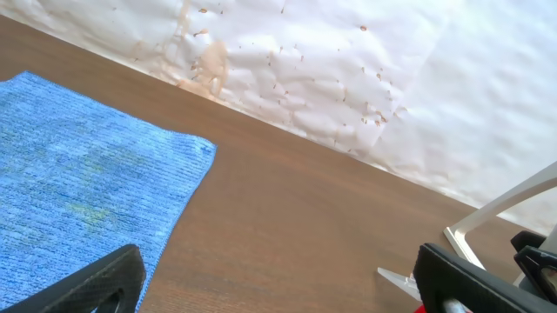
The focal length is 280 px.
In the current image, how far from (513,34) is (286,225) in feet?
1.859

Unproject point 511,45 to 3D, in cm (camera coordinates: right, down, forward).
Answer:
(46.0, -21.5, 53.9)

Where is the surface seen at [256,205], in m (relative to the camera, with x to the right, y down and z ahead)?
(-0.021, 0.064, 0.377)

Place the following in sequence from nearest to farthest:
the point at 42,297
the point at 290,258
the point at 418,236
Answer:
the point at 42,297 → the point at 290,258 → the point at 418,236

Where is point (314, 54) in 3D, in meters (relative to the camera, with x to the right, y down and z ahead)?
(0.083, -0.202, 0.552)

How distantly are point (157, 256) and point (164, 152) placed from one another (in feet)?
0.541

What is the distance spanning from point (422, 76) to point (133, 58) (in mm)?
583

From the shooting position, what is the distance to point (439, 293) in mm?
78

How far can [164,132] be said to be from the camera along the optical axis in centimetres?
42.4

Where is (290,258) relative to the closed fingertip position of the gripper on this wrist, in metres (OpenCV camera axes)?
(0.020, 0.081, 0.228)

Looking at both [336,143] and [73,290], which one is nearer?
[73,290]

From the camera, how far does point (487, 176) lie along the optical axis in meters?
0.664

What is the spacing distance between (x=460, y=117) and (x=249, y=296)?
23.04 inches

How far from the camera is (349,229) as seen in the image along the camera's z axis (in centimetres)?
41.7

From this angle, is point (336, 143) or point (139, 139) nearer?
point (139, 139)

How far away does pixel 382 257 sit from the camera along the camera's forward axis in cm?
39.4

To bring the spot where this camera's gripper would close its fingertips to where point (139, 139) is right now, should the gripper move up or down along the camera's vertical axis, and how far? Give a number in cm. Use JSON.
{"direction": "up", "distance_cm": 6.0}

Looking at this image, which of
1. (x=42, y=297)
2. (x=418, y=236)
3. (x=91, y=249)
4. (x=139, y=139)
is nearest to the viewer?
(x=42, y=297)

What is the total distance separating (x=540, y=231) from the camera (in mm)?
725

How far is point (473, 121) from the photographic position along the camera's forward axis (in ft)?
1.988

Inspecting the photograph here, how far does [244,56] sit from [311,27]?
139 millimetres

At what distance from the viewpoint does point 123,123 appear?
15.73 inches

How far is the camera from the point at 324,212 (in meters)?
0.427

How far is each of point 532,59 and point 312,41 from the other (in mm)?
433

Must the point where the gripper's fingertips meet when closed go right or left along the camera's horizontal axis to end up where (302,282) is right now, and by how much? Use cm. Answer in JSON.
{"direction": "right", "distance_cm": 3.2}

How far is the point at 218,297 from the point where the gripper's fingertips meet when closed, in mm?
187

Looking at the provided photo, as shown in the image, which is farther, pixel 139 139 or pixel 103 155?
pixel 139 139
